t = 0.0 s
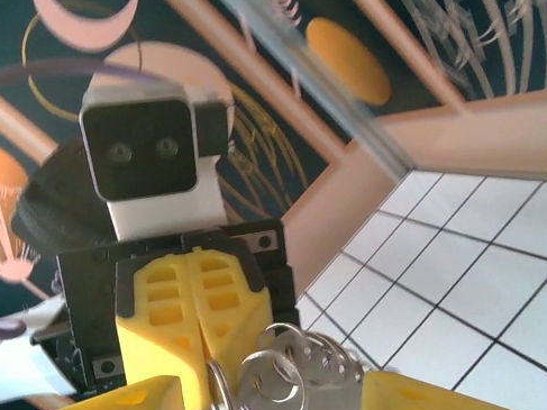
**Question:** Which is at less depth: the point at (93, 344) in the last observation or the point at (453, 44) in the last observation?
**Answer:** The point at (93, 344) in the last observation.

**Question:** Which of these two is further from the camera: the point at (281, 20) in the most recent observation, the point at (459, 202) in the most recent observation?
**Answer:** The point at (281, 20) in the most recent observation.

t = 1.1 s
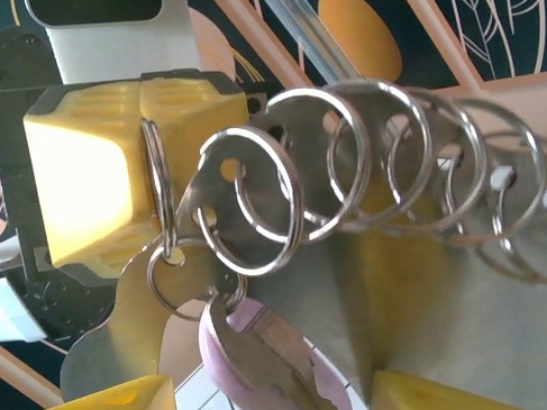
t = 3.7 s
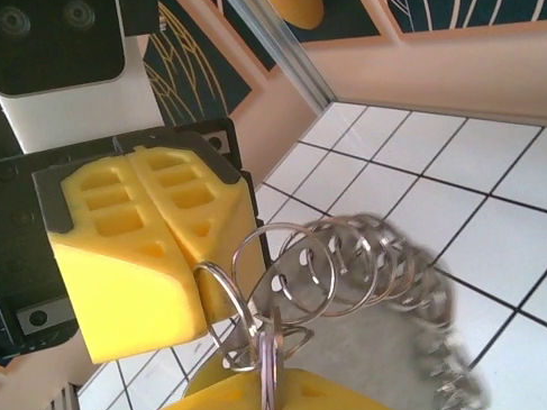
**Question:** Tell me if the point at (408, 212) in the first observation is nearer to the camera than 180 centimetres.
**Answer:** Yes.

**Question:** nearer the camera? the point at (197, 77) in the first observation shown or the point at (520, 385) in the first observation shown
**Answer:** The point at (520, 385) in the first observation shown.

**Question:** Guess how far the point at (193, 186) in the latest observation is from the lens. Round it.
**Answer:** 12 centimetres.

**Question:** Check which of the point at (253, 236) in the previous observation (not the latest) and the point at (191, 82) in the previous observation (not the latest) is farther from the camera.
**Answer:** The point at (191, 82) in the previous observation (not the latest).

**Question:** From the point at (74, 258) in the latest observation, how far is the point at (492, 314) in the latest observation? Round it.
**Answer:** 39 centimetres.

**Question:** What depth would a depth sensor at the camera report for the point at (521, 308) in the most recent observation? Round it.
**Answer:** 38 centimetres.

